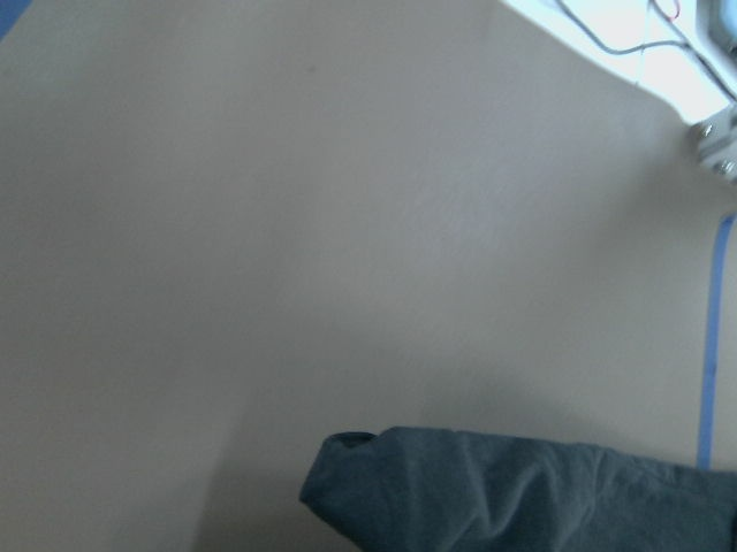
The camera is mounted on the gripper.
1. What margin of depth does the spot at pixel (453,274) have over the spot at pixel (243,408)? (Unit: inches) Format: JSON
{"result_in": 2.1}
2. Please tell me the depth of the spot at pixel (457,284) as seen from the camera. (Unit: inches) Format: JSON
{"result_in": 10.5}
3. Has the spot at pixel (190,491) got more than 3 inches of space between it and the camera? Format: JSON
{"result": true}
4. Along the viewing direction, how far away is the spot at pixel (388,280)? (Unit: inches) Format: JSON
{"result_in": 10.0}
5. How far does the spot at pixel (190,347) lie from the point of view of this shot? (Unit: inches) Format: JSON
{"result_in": 8.3}
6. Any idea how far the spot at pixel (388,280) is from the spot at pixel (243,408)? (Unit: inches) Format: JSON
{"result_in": 3.5}
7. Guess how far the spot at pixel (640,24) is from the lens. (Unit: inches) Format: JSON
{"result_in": 22.1}
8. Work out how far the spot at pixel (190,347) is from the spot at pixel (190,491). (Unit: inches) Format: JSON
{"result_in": 2.1}
